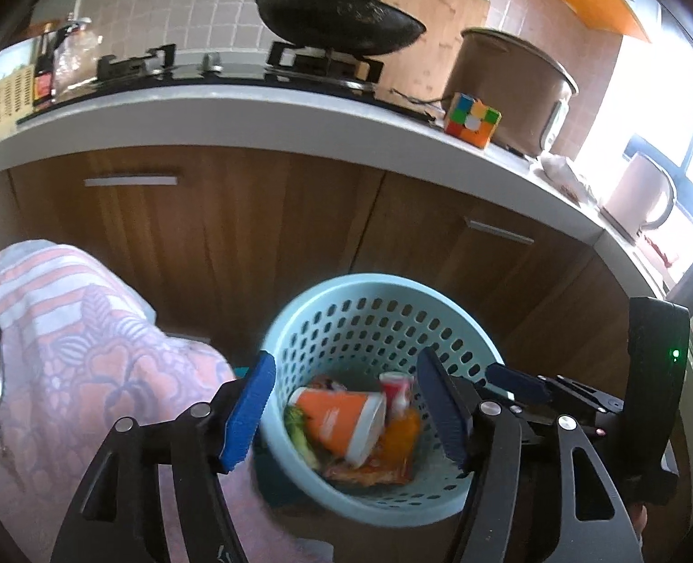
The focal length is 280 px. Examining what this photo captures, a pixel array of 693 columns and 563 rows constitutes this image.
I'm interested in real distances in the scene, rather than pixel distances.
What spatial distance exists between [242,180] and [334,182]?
102 mm

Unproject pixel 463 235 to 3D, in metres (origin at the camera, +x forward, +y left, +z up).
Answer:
(0.364, -0.164, 0.065)

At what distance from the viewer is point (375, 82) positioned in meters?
0.45

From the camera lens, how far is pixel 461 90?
423 millimetres

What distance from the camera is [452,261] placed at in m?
0.40

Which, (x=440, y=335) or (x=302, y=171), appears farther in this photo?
(x=440, y=335)

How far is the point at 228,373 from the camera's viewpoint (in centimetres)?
19.8

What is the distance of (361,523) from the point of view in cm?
14.8

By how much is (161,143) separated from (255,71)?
0.23 meters

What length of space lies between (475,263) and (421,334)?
150 mm

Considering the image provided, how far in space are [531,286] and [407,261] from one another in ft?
0.96

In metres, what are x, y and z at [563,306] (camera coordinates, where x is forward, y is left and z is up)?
(0.466, -0.465, -0.052)

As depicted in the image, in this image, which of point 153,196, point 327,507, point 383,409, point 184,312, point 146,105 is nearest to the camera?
point 327,507

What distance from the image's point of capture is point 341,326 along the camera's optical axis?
1.158 feet

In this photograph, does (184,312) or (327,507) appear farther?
(184,312)

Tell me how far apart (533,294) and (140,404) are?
63.6 cm

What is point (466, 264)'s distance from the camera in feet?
1.34

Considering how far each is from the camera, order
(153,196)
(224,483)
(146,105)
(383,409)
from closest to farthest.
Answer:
(224,483) < (146,105) < (153,196) < (383,409)

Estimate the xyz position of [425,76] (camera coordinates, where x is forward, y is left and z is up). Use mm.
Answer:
(592, -216, 561)

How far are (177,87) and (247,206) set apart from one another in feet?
0.58

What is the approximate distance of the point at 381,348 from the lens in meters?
0.40

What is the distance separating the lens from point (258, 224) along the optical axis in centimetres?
32.0

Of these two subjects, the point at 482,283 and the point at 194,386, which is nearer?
the point at 194,386
